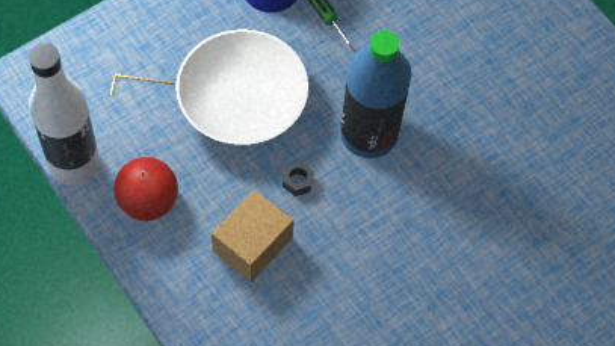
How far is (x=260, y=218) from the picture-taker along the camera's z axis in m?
1.381

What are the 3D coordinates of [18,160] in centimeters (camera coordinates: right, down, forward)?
(-51.2, -2.2, 224.1)

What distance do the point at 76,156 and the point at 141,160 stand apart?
71mm

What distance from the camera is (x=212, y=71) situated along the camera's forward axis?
1505 mm

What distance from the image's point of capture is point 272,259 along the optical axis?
4.636ft

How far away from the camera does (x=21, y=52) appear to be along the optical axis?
4.998 feet

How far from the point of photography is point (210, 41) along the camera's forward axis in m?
1.490

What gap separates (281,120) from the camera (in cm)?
147.8

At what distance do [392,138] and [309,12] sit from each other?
0.213 metres

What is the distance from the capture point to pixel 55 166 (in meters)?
1.413

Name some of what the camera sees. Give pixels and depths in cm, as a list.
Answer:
- bowl [242,86]: 150.8 cm
- box [253,234]: 137.2 cm
- nut [301,171]: 145.6 cm
- screwdriver [322,6]: 154.5 cm

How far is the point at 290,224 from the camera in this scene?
138.3cm

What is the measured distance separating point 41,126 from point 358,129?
1.145ft

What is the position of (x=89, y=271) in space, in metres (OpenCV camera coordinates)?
(-0.372, 0.167, 2.152)
